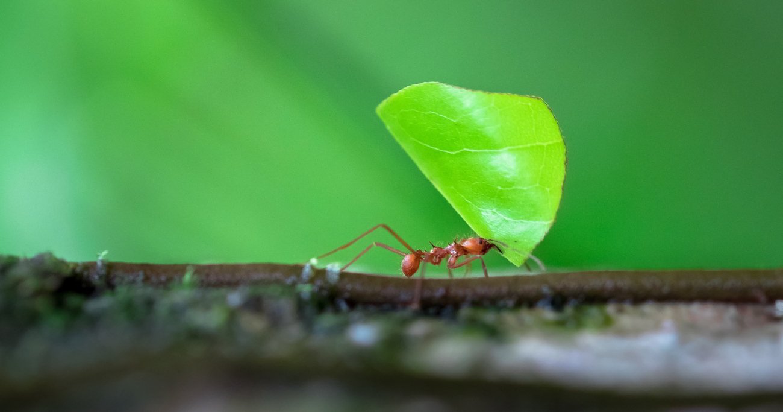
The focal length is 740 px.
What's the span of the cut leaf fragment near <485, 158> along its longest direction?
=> 1.6 centimetres
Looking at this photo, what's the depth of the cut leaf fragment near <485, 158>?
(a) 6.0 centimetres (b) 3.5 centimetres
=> a
